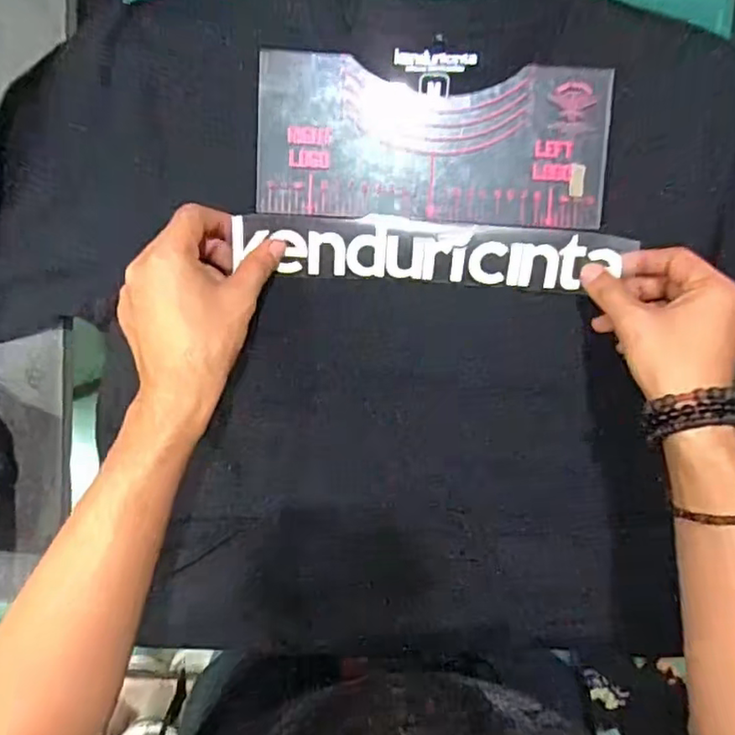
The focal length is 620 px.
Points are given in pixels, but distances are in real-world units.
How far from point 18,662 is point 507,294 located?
1.273ft

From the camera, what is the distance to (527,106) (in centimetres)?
46.0

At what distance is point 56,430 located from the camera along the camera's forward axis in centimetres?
49.3

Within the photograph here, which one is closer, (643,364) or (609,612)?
(643,364)

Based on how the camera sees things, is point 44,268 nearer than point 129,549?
No

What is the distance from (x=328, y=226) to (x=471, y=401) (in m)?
0.178

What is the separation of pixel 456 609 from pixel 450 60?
424mm

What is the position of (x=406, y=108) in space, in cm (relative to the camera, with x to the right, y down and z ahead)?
(2.9, -19.1, 45.8)

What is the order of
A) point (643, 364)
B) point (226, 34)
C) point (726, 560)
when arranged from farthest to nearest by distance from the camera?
point (226, 34) → point (643, 364) → point (726, 560)

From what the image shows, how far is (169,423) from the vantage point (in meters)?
0.376

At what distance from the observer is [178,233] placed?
1.305 ft

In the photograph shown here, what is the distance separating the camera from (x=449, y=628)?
0.497m

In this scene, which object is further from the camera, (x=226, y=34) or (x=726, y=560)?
(x=226, y=34)

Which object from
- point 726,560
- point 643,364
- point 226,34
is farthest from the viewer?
point 226,34

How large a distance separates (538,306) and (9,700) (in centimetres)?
41.3

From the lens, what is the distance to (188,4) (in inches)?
17.76

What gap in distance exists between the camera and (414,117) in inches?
18.04

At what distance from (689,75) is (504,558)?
40.0cm

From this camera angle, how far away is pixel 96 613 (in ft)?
1.126

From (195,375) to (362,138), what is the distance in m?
0.215

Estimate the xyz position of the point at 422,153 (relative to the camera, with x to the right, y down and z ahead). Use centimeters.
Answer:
(4.1, -15.9, 46.0)

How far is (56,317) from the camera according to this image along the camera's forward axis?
478 mm

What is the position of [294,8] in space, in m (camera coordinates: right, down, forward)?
(-0.053, -0.260, 0.449)
